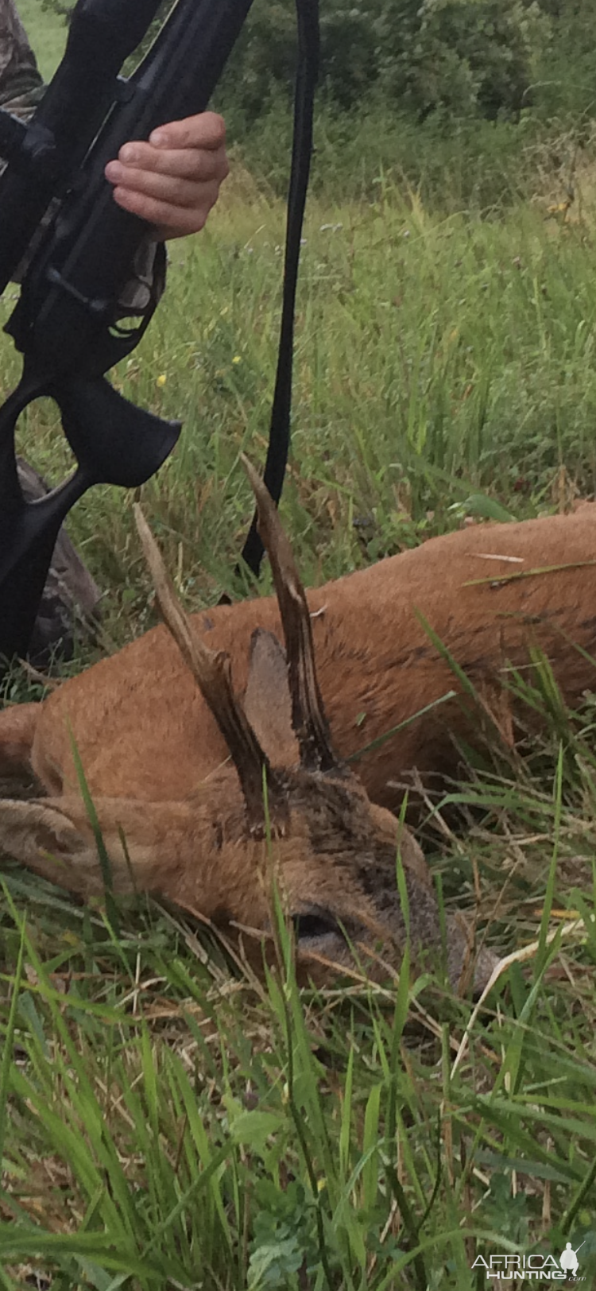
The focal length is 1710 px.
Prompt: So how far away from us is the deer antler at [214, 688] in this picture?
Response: 0.98 meters

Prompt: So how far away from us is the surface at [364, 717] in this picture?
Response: 1.14 meters

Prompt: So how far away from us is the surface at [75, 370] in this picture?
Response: 1.44 meters

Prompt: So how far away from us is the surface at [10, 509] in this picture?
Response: 1.44 meters

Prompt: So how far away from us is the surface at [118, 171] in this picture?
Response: 1.36 meters

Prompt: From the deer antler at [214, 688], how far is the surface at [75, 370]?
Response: 0.55 meters

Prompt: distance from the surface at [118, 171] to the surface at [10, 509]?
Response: 0.29 meters

